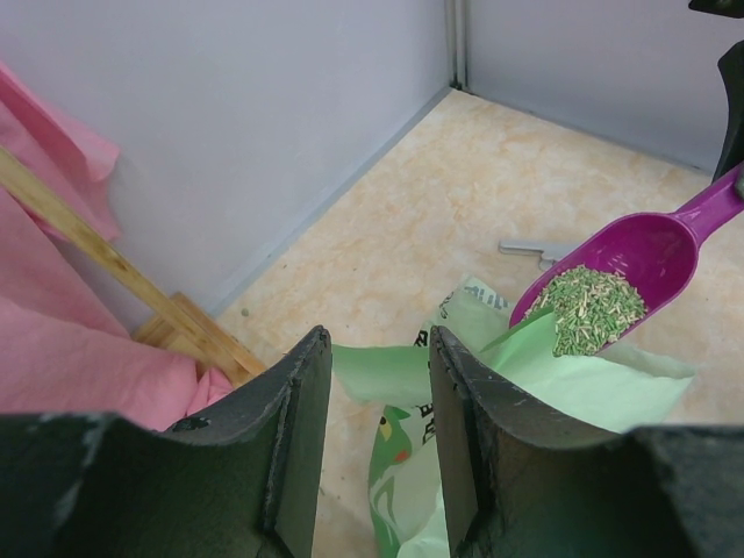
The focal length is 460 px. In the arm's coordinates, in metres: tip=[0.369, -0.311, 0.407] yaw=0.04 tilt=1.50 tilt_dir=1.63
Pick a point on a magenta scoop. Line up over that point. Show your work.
Magenta scoop: at (652, 249)
Going straight down, the gripper lands at: (459, 519)
Error right in the image ≈ 0.145 m
Error up in the image ≈ 0.107 m
Image right, in the arm's axes = (cos(yaw), sin(yaw)) = (cos(0.04), sin(0.04)) = (0.999, 0.040)
Image up, in the arm's axes = (-sin(yaw), cos(yaw)) = (-0.040, 0.999)
Move = error right × image right + error up × image up = 0.145 × (0.999, 0.040) + 0.107 × (-0.040, 0.999) = (0.141, 0.113) m
Target = tip + move = (0.369, -0.311) + (0.141, 0.113) = (0.510, -0.198) m
Distance to move = √(0.141² + 0.113²) = 0.181 m
Lined up already (within 0.02 m)? 0.181 ≥ 0.02, so no
